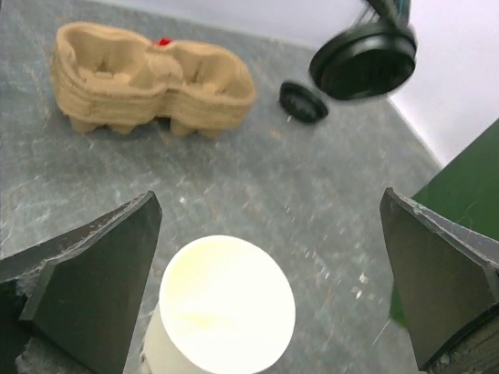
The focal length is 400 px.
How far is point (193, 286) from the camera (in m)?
0.30
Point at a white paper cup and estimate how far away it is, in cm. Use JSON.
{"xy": [220, 328], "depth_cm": 32.5}
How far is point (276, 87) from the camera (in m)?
0.67
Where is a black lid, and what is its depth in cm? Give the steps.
Location: (300, 102)
Opposite edges: (282, 84), (319, 121)
Span in pixels = √((319 - 282)² + (121 - 84)²) = 52 px
Actual span ≈ 8.6 cm
Distance from the camera = focal length · actual span / span in pixels = 400 · 8.6 / 52 = 66.2 cm
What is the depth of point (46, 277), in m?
0.08
